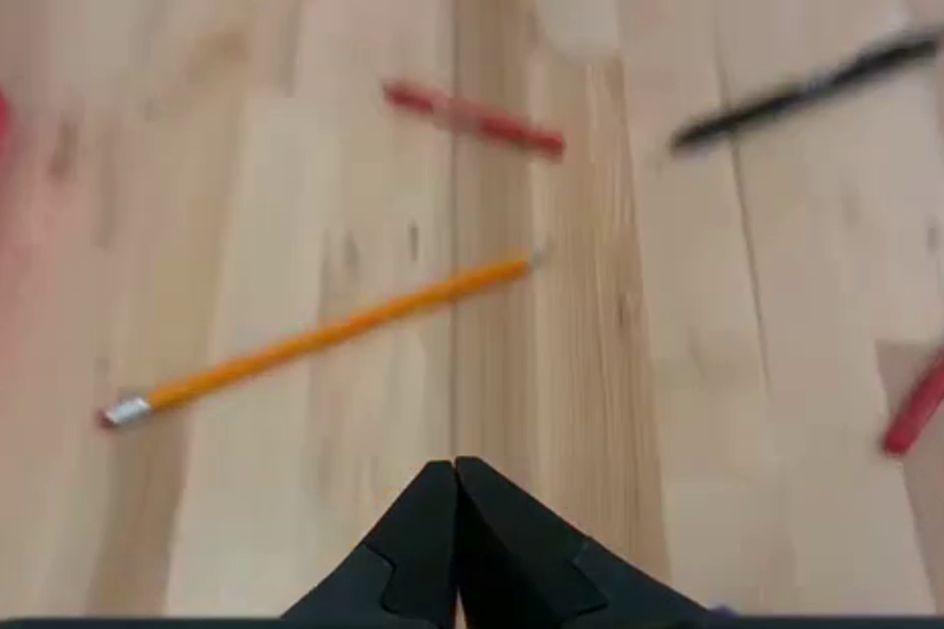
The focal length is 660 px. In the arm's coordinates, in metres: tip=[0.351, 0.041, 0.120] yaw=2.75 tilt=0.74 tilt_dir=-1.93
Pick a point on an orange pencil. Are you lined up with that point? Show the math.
Orange pencil: at (175, 393)
Spot straight below the gripper: (432, 570)
Gap right in the picture ~ -0.096 m
Gap up in the picture ~ 0.064 m
Picture right, in the arm's axes = (cos(yaw), sin(yaw)) = (cos(2.75), sin(2.75)) = (-0.924, 0.382)
Picture up, in the arm's axes = (-sin(yaw), cos(yaw)) = (-0.382, -0.924)
Move = gap right * picture right + gap up * picture up = -0.096 * (-0.924, 0.382) + 0.064 * (-0.382, -0.924) = (0.064, -0.096) m
New position = tip + move = (0.351, 0.041) + (0.064, -0.096) = (0.415, -0.055) m
Distance to move = sqrt(0.064**2 + (-0.096)**2) = 0.115 m
Lined up (within 0.02 m)? 0.115 >= 0.02, so no
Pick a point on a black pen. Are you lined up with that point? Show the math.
Black pen: at (914, 47)
Spot straight below the gripper: (432, 570)
Gap right in the picture ~ 0.230 m
Gap up in the picture ~ 0.230 m
Picture right, in the arm's axes = (cos(yaw), sin(yaw)) = (cos(2.75), sin(2.75)) = (-0.924, 0.382)
Picture up, in the arm's axes = (-sin(yaw), cos(yaw)) = (-0.382, -0.924)
Move = gap right * picture right + gap up * picture up = 0.230 * (-0.924, 0.382) + 0.230 * (-0.382, -0.924) = (-0.300, -0.125) m
New position = tip + move = (0.351, 0.041) + (-0.300, -0.125) = (0.051, -0.084) m
Distance to move = sqrt((-0.300)**2 + (-0.125)**2) = 0.325 m
Lined up (within 0.02 m)? 0.325 >= 0.02, so no
